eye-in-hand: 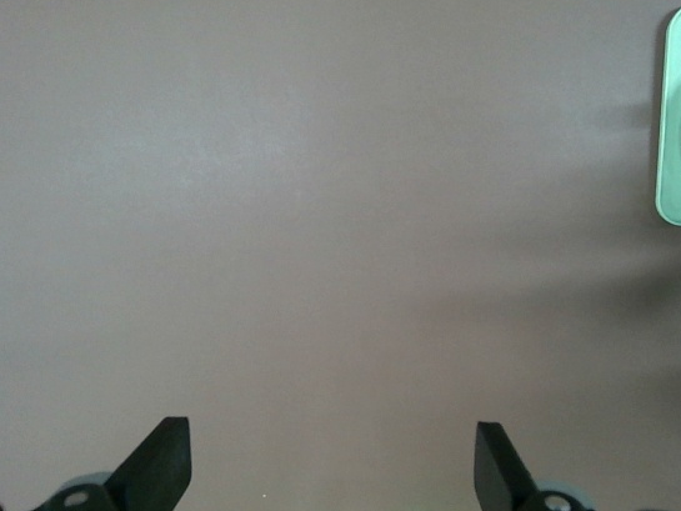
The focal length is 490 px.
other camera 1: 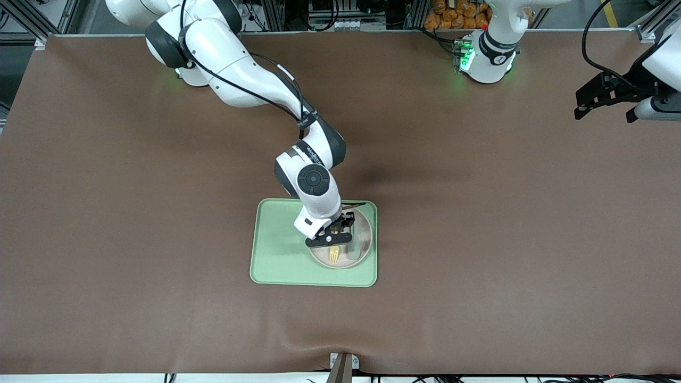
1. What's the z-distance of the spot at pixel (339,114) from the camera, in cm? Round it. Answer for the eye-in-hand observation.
Roughly 61 centimetres
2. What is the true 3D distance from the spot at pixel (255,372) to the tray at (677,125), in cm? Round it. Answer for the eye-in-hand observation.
Roughly 63 centimetres
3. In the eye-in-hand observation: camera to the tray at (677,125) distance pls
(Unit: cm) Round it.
Roughly 58 centimetres
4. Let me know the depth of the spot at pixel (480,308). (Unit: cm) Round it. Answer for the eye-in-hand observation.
Roughly 63 centimetres
